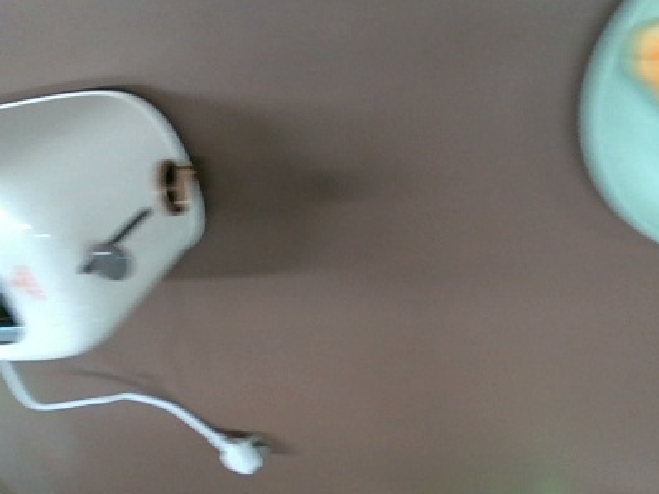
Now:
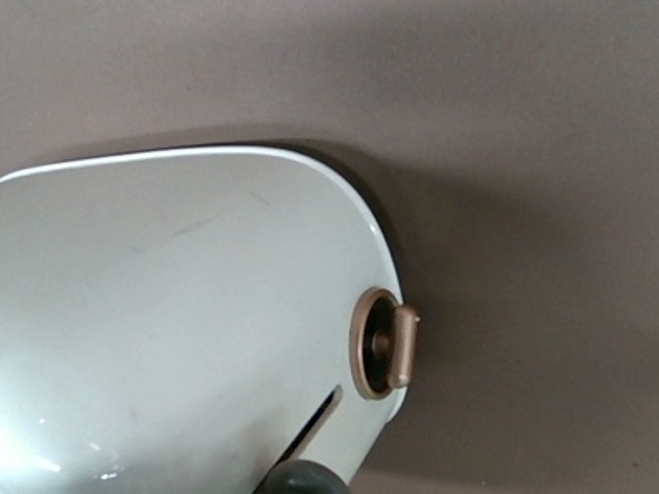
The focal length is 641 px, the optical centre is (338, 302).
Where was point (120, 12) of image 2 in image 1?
[8, 16]
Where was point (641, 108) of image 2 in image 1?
[278, 59]
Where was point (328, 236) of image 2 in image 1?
[139, 134]
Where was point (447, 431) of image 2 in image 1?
[234, 245]
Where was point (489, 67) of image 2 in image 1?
[208, 42]
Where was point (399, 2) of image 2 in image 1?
[160, 11]
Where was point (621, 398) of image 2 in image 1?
[309, 209]
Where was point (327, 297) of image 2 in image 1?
[140, 163]
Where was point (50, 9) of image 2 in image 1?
out of view
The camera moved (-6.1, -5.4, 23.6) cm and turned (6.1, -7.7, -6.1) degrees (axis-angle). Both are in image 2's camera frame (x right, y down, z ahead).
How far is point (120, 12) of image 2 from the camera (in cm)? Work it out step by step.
In image 1: (8, 16)
Lens distortion: small
Corrected for the turn = (8, 16) rotated by (-6.1, 7.7, 6.1) degrees = (146, 81)
Shift in y = 81 - 12 = 69 px
Pixels from centre = 81 - 302 = -221 px
Depth = (focal length · move down - pixels from centre · move ahead) / shift = (641 · (-5.4) - (-221) · 23.6) / 69 = (-3461.4 - (-5215.6)) / 69 = 1754.2 / 69 = 25.4 cm
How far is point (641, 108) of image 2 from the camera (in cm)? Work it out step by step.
In image 1: (278, 59)
Lens distortion: small
Corrected for the turn = (278, 59) rotated by (-6.1, 7.7, 6.1) degrees = (387, 134)
Shift in x = 387 - 641 = -254 px
Pixels from centre = 387 - 338 = 49 px
Depth = (focal length · move right - pixels from centre · move ahead) / shift = (641 · (-6.1) - 49 · 23.6) / (-254) = (-3910.1 - 1156.4) / (-254) = -5066.5 / (-254) = 19.9 cm
